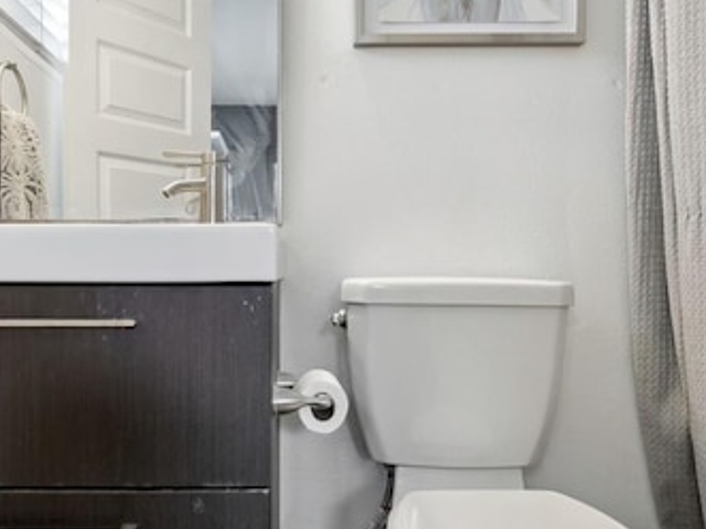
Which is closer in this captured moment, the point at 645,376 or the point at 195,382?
the point at 195,382

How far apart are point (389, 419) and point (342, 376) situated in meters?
0.17

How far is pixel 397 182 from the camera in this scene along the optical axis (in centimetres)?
134

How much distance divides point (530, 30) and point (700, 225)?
52cm

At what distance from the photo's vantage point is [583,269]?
1361 mm

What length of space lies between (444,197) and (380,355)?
376mm

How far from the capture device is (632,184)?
4.29ft

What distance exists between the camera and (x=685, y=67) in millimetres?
1177

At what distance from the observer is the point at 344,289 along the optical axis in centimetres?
122

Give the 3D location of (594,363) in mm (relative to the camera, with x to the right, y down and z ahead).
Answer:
(489, 205, 1360)

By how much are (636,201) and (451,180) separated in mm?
355

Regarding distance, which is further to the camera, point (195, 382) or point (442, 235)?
point (442, 235)

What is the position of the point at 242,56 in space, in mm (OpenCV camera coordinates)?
(-224, -412, 1291)

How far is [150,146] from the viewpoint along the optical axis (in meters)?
1.27

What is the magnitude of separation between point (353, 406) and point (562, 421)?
44cm

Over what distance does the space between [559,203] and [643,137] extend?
0.19m

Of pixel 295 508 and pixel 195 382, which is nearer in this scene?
pixel 195 382

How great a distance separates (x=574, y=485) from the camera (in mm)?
1356

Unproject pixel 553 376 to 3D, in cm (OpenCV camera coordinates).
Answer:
(36, 20, 119)

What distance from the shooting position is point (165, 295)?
841mm

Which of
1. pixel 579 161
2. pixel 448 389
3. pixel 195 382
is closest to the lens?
pixel 195 382

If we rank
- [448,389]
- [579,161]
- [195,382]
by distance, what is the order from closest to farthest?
[195,382]
[448,389]
[579,161]

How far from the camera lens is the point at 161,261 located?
837 mm
